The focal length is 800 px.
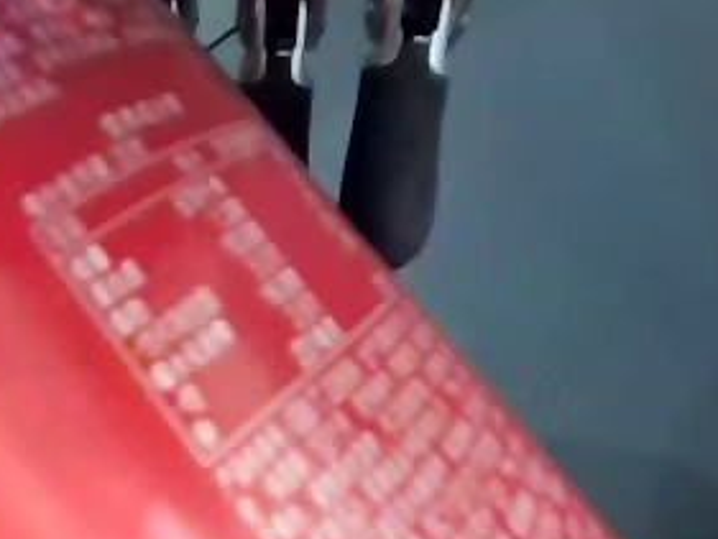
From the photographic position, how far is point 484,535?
3.24 inches

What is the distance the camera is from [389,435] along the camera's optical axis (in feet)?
0.267

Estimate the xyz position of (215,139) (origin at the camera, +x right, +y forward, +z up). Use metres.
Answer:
(-0.015, 0.084, 0.014)

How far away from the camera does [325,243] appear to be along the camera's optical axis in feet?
0.284

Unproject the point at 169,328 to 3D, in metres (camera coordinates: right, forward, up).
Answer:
(-0.018, 0.074, -0.006)

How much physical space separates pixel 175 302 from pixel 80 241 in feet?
0.035

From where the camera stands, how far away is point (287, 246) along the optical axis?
0.083m

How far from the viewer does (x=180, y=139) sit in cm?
8.2

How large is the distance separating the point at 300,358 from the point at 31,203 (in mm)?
30

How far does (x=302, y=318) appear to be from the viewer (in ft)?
0.266

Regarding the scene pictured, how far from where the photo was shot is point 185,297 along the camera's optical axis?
0.076 m

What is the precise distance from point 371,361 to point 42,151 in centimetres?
3.9

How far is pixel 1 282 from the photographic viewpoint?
0.228ft

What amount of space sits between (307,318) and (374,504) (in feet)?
0.060

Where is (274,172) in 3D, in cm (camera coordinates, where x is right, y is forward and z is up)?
(-0.9, 8.7, 1.1)

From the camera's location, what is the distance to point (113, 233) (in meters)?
0.075
